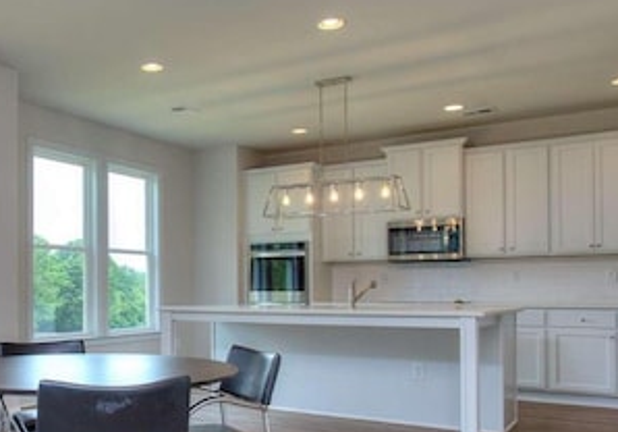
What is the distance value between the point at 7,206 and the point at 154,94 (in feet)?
5.36

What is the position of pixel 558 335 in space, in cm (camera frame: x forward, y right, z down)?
(642, 208, 105)

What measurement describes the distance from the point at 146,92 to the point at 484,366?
3316 mm

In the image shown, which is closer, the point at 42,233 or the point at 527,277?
the point at 42,233

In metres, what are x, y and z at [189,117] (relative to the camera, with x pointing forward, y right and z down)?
(6.58, -1.14, -0.92)

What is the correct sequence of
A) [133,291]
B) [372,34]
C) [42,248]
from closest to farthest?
[372,34]
[42,248]
[133,291]

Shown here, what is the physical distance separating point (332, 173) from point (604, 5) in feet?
12.3

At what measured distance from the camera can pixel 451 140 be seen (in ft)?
23.4

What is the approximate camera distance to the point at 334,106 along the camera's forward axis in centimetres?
645

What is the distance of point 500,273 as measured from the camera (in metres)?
7.26

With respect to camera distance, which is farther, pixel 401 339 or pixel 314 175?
pixel 314 175

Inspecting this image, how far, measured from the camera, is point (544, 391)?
21.2ft

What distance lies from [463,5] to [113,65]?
92.0 inches

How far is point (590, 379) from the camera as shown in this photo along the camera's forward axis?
6260 mm

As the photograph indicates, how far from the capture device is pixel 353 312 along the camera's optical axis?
4822mm

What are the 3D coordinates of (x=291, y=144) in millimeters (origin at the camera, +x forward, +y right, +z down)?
(8036, -235, -784)

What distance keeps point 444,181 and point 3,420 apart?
5.32m

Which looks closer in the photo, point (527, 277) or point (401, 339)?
point (401, 339)

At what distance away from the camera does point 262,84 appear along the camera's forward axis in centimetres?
565

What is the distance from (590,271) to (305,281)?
2.58m

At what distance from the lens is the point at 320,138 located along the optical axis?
7.73 m

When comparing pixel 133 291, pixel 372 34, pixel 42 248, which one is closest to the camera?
pixel 372 34

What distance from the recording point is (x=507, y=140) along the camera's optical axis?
288 inches
